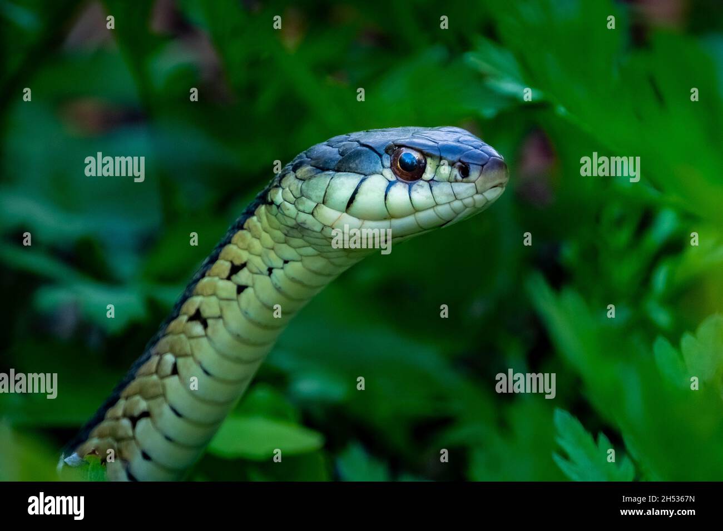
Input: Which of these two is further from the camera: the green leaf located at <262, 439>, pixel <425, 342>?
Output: pixel <425, 342>
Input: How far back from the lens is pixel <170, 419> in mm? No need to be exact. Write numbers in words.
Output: one hundred twenty-four millimetres
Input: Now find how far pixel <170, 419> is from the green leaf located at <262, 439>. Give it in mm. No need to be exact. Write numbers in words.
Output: twelve millimetres
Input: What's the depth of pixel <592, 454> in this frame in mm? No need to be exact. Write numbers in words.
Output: one hundred nine millimetres
